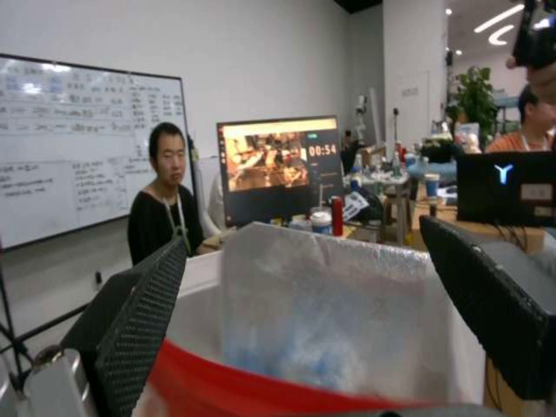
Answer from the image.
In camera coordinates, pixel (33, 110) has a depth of 187.4 centimeters.
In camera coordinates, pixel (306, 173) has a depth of 144.8 centimeters.
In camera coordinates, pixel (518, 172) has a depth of 120.5 centimeters.
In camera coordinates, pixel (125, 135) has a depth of 238.8 centimeters.
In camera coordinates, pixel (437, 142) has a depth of 240.1 centimeters.
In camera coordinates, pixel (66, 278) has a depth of 221.3 centimeters.
